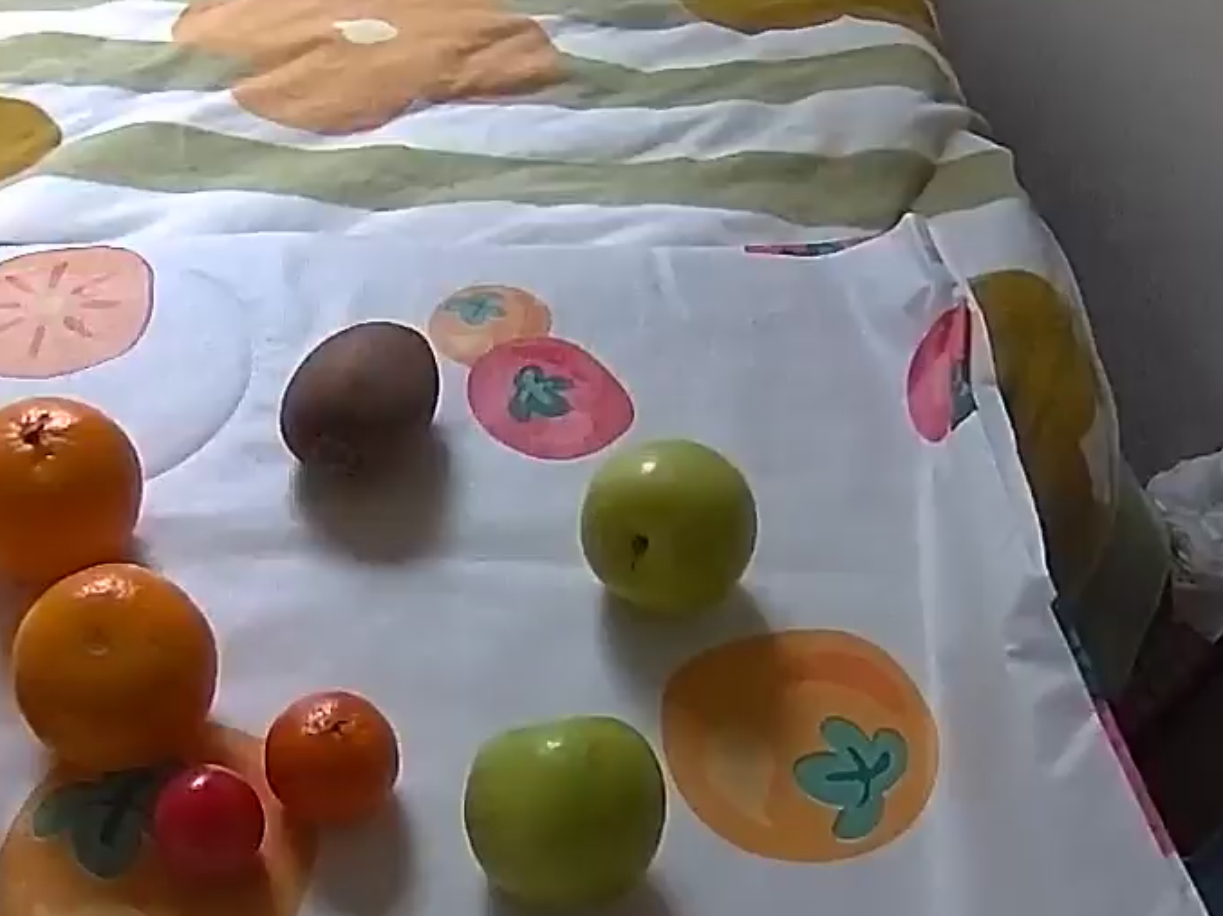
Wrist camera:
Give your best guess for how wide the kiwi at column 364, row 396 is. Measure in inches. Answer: It's about 2.3 in across.
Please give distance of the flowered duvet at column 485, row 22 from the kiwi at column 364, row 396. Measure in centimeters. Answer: Looks like 67.9 cm.
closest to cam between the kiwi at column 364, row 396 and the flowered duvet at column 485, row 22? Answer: The kiwi is closest.
